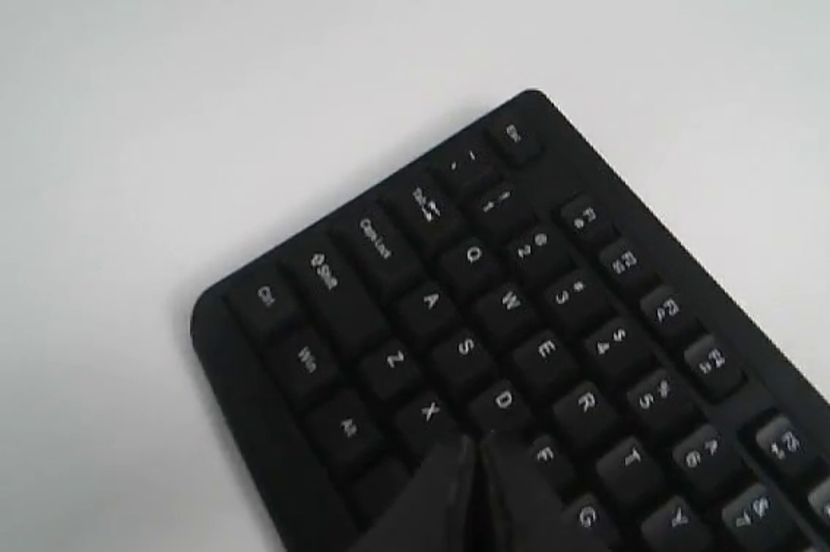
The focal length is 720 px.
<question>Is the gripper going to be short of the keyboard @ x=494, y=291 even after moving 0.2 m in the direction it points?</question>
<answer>No</answer>
